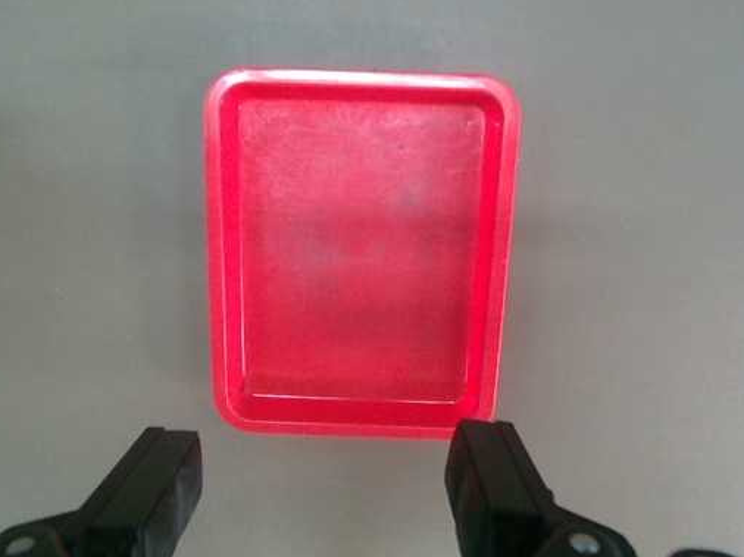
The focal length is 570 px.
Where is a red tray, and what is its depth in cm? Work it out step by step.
Location: (359, 187)
Edge pixels: (351, 434), (363, 72)
Apparent size = sqrt((363 - 351)**2 + (434 - 72)**2) = 362 px
Actual size ~ 32.9 cm
Depth = focal length * actual size / apparent size = 570 * 32.9 / 362 = 51.8 cm
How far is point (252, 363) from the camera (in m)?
0.557
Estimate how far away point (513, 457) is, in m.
0.151
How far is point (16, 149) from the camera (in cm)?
51.7
